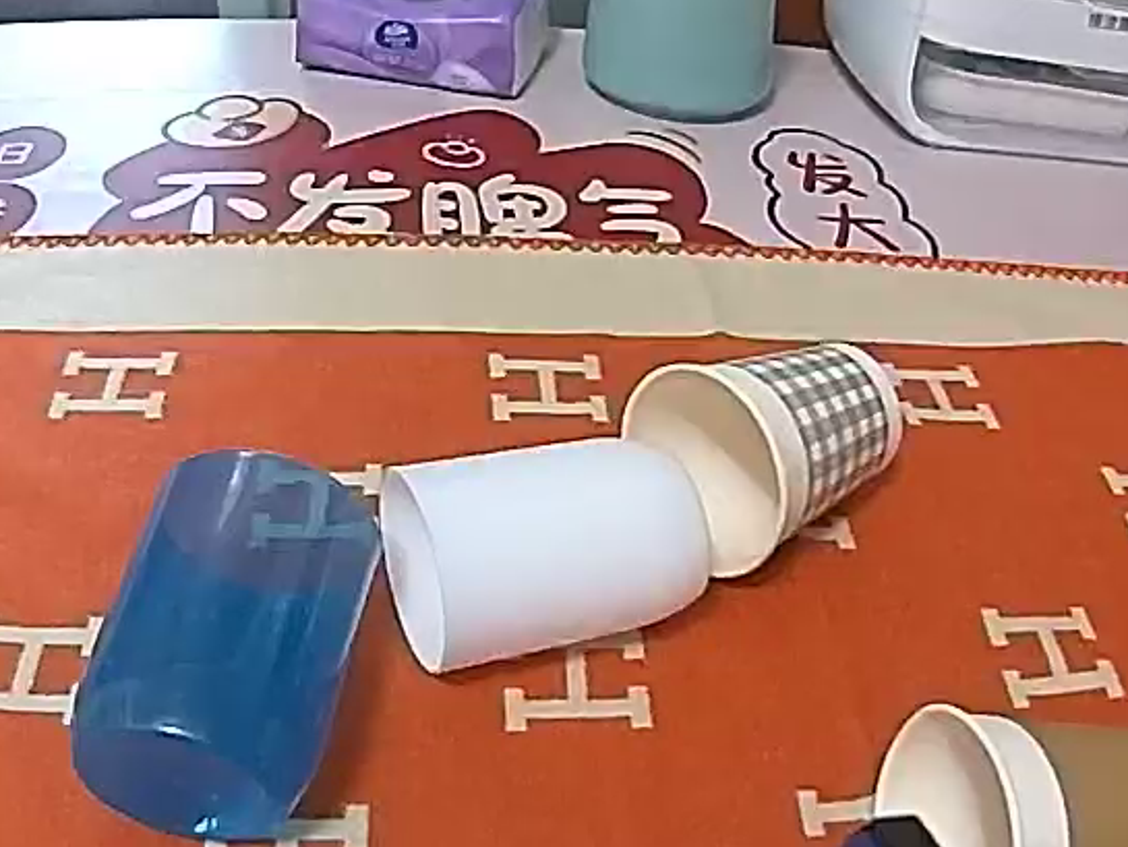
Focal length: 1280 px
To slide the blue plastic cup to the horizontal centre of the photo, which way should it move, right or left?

Right

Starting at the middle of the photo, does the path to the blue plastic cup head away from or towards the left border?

Towards

